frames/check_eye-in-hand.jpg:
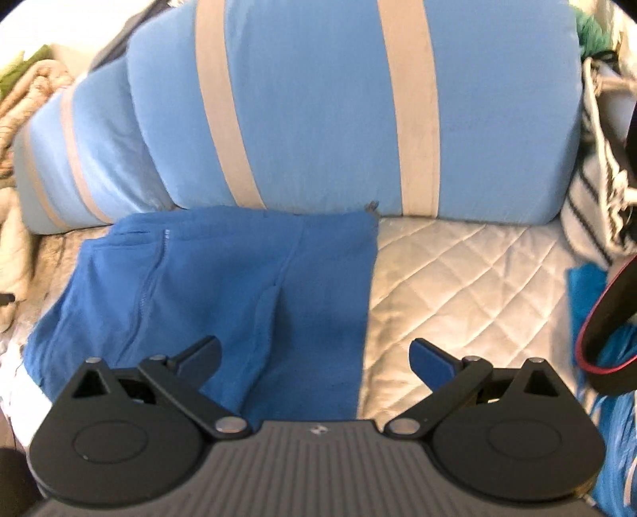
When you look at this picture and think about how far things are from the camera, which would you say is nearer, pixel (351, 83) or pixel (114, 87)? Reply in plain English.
Checking pixel (351, 83) against pixel (114, 87), the one with less depth is pixel (351, 83).
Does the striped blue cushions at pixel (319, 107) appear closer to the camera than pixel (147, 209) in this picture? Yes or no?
Yes.
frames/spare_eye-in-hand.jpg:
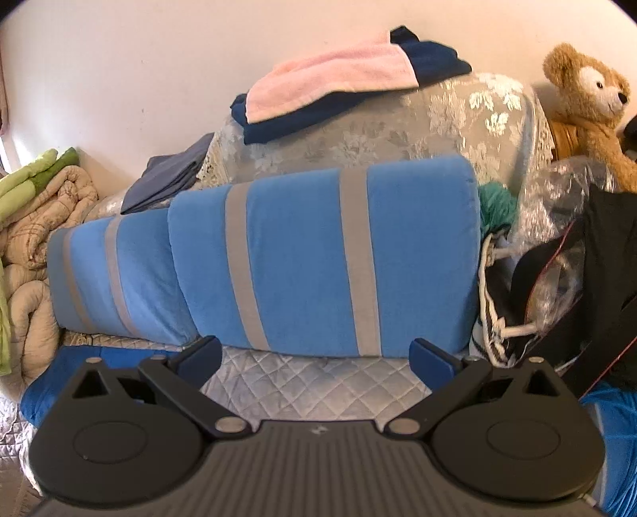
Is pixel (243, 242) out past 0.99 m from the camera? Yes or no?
No.
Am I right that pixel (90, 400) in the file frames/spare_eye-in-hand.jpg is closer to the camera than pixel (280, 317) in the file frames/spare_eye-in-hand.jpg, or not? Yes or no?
Yes.
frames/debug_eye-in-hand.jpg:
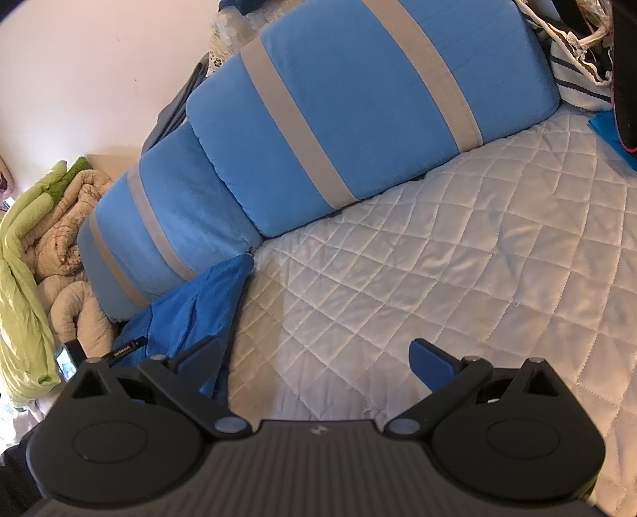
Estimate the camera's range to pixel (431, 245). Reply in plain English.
The depth of pixel (431, 245) is 0.332 m.
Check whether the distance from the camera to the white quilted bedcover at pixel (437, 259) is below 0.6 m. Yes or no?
Yes.
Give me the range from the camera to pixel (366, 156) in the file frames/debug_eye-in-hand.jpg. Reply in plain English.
Pixel (366, 156) in the file frames/debug_eye-in-hand.jpg is at a depth of 0.400 m.
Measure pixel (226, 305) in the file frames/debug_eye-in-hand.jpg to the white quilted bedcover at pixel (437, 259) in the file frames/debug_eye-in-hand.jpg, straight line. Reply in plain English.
A straight line from pixel (226, 305) in the file frames/debug_eye-in-hand.jpg to the white quilted bedcover at pixel (437, 259) in the file frames/debug_eye-in-hand.jpg would be 0.294 m long.
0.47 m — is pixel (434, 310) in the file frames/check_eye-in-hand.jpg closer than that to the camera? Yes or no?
Yes.
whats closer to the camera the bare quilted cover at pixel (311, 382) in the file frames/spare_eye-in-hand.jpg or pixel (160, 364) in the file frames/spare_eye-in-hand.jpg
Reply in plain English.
Of the bare quilted cover at pixel (311, 382) in the file frames/spare_eye-in-hand.jpg and pixel (160, 364) in the file frames/spare_eye-in-hand.jpg, the camera is closer to pixel (160, 364) in the file frames/spare_eye-in-hand.jpg.
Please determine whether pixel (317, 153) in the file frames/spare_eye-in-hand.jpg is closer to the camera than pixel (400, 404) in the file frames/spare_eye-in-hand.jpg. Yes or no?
No.
